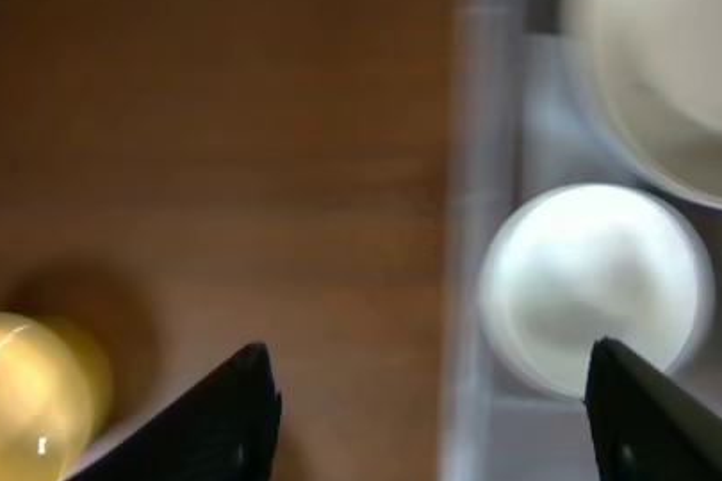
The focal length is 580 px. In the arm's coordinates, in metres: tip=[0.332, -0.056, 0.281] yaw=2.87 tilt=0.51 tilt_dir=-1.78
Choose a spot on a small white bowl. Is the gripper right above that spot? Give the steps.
Small white bowl: at (598, 262)
Going straight down, the gripper lands at: (450, 241)
Error right in the image ~ 0.096 m
Error up in the image ~ -0.013 m
Image right, in the arm's axes = (cos(yaw), sin(yaw)) = (cos(2.87), sin(2.87)) = (-0.963, 0.268)
Image up, in the arm's axes = (-sin(yaw), cos(yaw)) = (-0.268, -0.963)
Move = error right * image right + error up * image up = 0.096 * (-0.963, 0.268) + (-0.013) * (-0.268, -0.963) = (-0.089, 0.038) m
Goal = tip + move = (0.332, -0.056) + (-0.089, 0.038) = (0.243, -0.018) m
Distance to move = sqrt((-0.089)**2 + 0.038**2) = 0.097 m
Lined up (within 0.02 m)? 0.097 >= 0.02, so no
